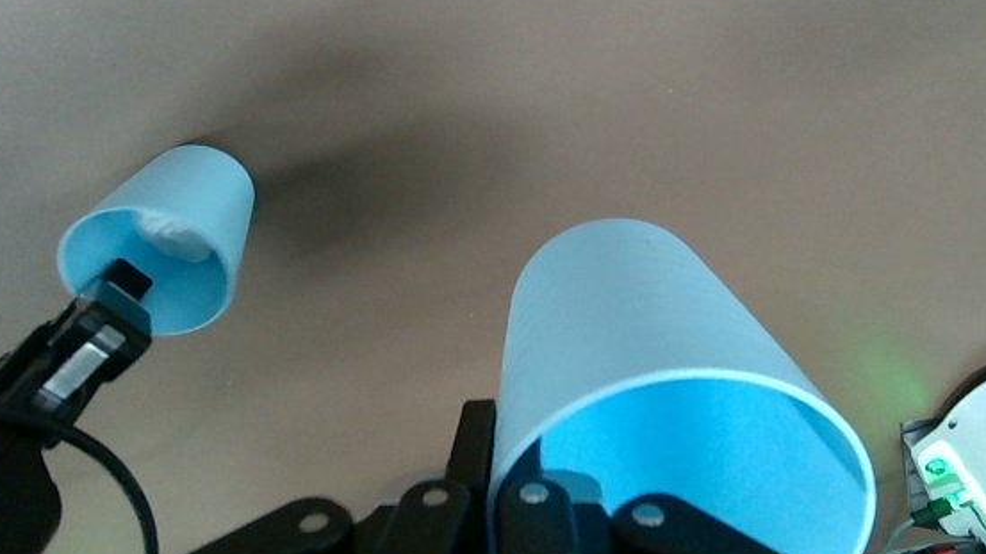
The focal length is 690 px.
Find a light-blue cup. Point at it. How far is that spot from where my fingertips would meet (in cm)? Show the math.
Where the fingertips would meet: at (502, 433), depth ≈ 16.4 cm
Light-blue cup: at (184, 255), depth ≈ 36.3 cm
Forward = object depth − fingertip depth = 36.3 − 16.4 = 19.9 cm
Right of the fingertips ≈ -18.2 cm
Down from the fingertips ≈ -2.1 cm
Straight-line distance = √(forward² + right² + down²) = √(19.9² + (-18.2)² + (-2.1)²) = 27.0 cm
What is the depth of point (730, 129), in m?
0.419
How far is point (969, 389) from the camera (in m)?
0.579
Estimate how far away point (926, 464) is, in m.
0.599
